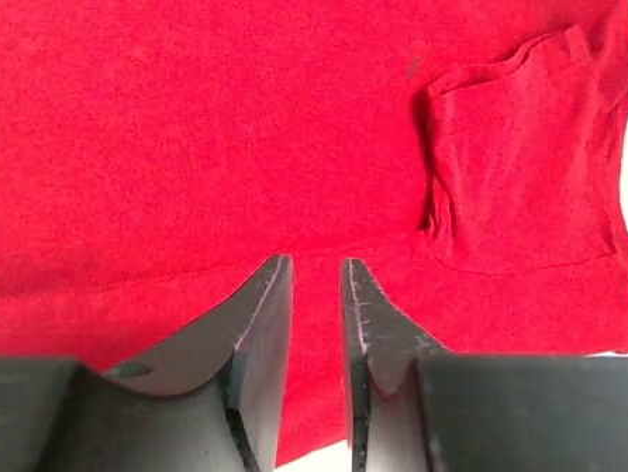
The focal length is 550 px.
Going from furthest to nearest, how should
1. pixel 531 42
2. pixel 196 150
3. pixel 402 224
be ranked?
pixel 531 42, pixel 402 224, pixel 196 150

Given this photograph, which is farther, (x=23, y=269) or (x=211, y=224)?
(x=211, y=224)

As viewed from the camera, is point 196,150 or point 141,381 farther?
point 196,150

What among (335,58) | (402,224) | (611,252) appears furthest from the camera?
(611,252)

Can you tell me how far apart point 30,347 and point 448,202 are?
0.231 meters

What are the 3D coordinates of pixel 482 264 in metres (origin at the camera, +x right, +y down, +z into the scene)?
(0.110, 0.018, 0.357)

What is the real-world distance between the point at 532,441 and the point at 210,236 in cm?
23.1

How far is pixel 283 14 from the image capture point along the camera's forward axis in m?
0.272

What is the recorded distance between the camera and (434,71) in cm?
32.9

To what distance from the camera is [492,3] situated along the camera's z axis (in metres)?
0.352

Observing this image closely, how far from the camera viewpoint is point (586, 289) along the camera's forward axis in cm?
42.1

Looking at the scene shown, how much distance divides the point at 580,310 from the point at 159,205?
1.084ft

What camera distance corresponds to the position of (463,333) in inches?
3.61

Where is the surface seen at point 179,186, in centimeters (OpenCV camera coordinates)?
(-6.0, -2.2, 25.1)

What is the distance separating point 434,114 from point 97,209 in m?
0.193

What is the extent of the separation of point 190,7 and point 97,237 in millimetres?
110

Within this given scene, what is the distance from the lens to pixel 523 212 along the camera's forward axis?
38.1 cm

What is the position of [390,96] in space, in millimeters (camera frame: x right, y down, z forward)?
(44, -80, 312)

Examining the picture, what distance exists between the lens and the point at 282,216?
28.0 cm

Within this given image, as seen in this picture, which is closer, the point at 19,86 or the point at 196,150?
the point at 19,86

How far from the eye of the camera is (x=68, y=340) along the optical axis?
0.230 metres

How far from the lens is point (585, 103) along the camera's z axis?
40.5 cm

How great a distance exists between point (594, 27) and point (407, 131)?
219mm
